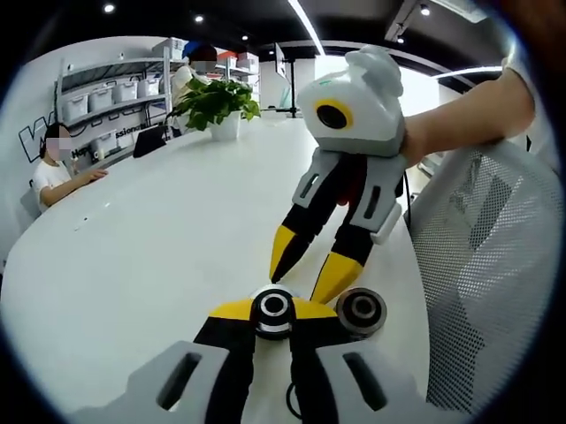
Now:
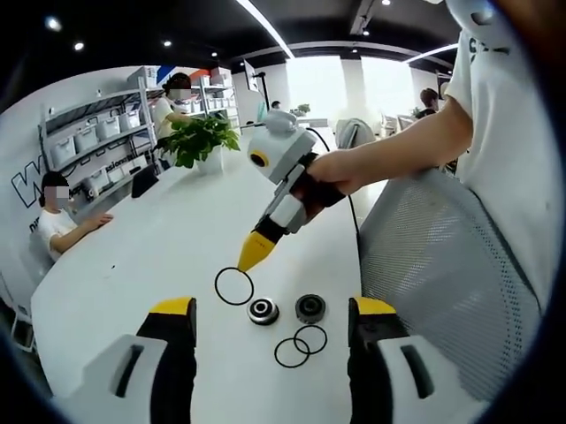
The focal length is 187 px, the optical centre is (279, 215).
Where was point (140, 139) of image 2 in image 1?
[156, 109]
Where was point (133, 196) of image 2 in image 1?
[135, 155]
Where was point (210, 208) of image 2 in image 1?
[215, 167]
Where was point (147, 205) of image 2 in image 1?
[146, 163]
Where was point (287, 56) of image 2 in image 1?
[318, 52]
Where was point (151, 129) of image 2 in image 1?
[169, 100]
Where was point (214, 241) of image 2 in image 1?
[212, 199]
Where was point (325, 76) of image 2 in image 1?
hidden
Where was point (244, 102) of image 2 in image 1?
[267, 90]
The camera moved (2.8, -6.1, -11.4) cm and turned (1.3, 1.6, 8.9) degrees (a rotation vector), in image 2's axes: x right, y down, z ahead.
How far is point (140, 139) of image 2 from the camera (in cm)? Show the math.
Match in image 1: (156, 109)
Lens distortion: too large to triangulate
Estimated depth ≈ 217.6 cm
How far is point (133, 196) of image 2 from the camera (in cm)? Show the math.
Match in image 1: (135, 155)
Lens distortion: too large to triangulate
Estimated depth ≈ 79.7 cm
